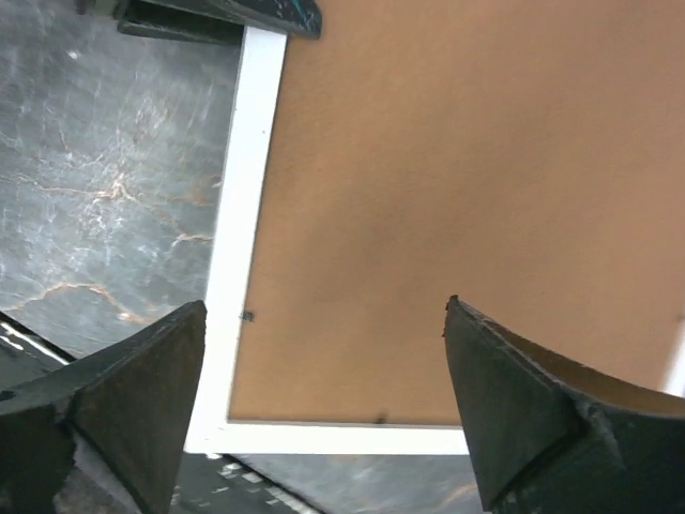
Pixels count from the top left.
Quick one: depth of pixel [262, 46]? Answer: 0.253 m
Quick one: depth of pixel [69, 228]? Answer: 0.284 m
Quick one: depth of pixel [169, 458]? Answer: 0.114 m
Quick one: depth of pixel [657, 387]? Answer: 0.357 m
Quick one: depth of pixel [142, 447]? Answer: 0.097 m
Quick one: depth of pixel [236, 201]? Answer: 0.273 m
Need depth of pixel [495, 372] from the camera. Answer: 0.105 m
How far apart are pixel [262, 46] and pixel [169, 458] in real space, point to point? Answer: 0.217 m
